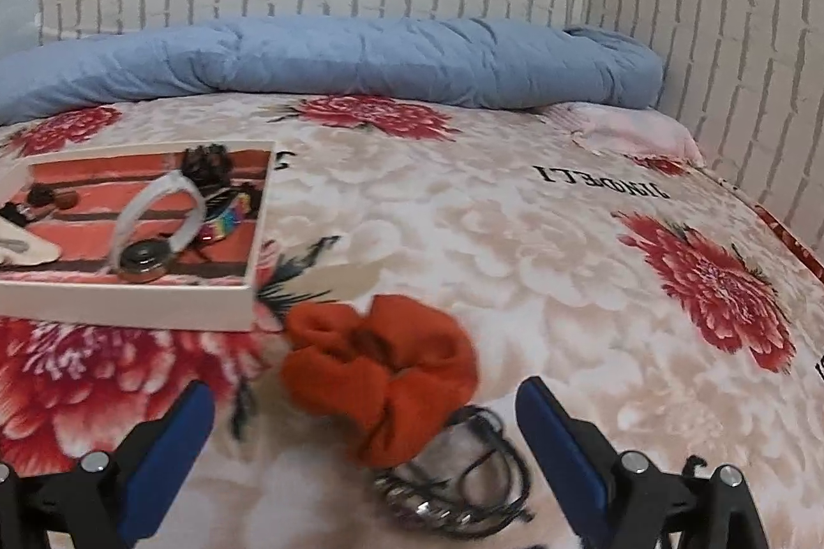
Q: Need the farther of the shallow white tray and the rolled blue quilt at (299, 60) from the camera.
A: the rolled blue quilt
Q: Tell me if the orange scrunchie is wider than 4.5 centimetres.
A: yes
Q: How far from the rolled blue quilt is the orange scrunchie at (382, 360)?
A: 66.9 centimetres
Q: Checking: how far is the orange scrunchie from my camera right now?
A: 16.3 centimetres
